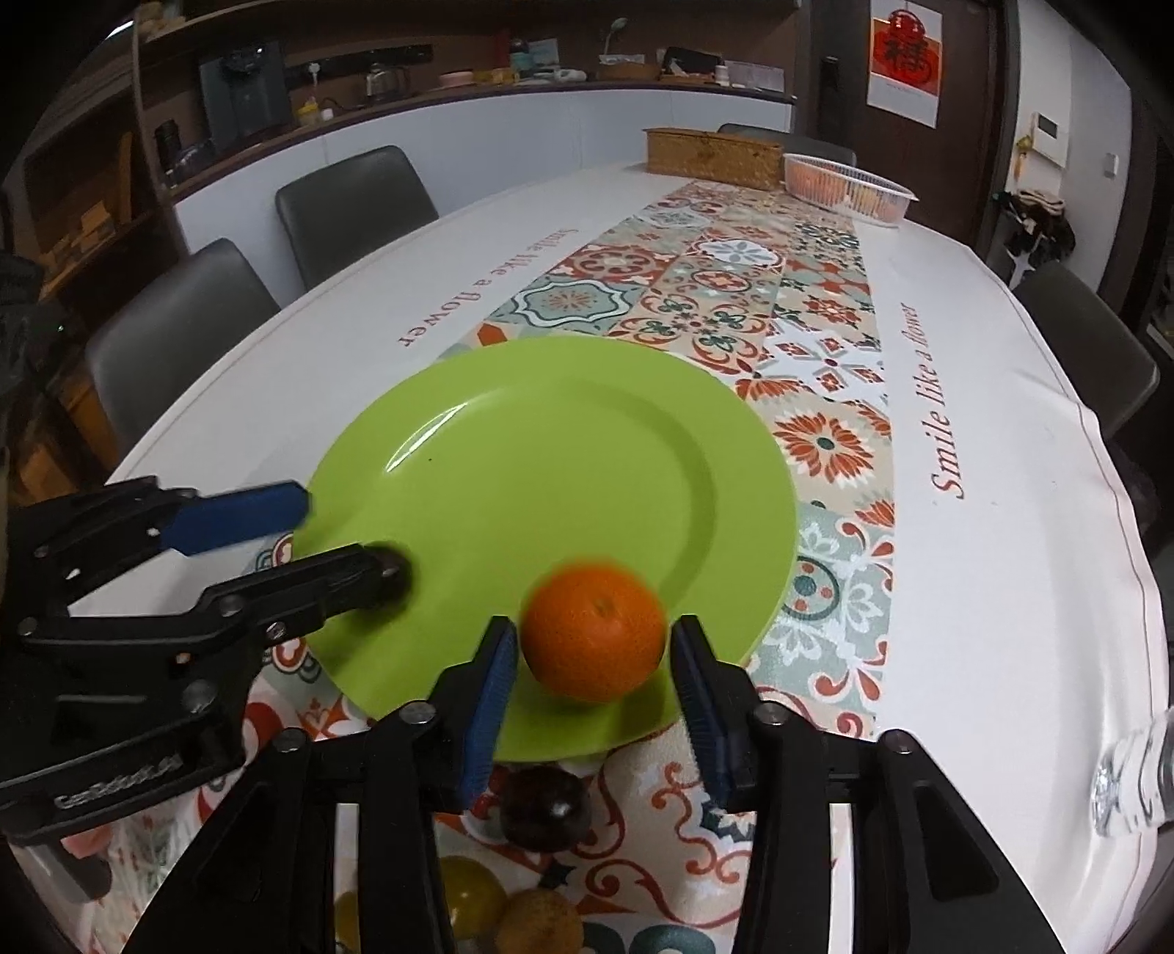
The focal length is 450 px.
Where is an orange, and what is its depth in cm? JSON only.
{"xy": [595, 635], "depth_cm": 10.3}
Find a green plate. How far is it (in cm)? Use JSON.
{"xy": [529, 470], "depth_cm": 21.2}
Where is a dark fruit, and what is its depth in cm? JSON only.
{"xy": [544, 804], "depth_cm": 10.8}
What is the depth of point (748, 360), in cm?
27.2
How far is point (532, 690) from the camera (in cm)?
13.7
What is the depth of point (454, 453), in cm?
22.0
